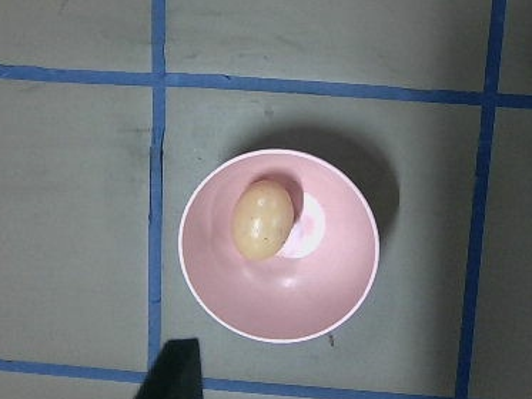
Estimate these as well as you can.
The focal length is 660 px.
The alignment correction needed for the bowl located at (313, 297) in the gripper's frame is 1.4 inches to the left and 4.1 inches down.
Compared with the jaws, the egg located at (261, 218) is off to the left.
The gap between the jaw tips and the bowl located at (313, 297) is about 12.6 inches.
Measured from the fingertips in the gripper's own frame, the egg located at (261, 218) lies 2.8 inches to the left, 1.8 inches down and 11.4 inches forward.
